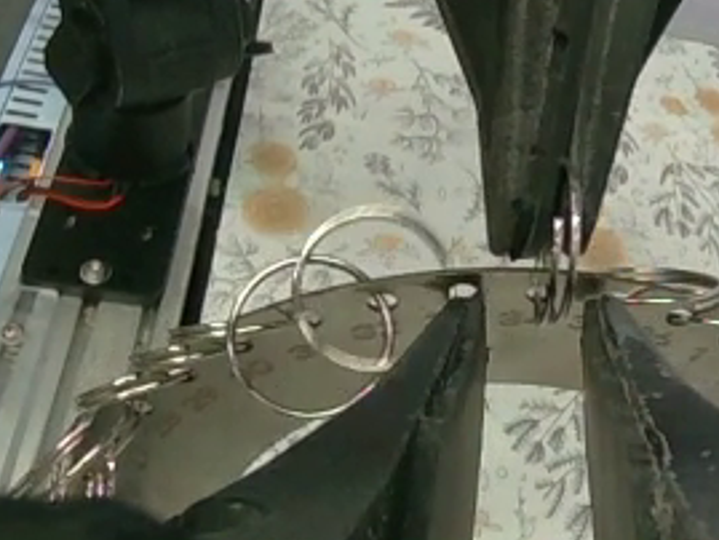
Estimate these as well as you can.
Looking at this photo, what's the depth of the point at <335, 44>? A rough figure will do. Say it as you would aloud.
twenty-nine inches
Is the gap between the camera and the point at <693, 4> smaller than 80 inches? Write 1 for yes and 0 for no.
1
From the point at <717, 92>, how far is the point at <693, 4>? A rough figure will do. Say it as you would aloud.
five inches
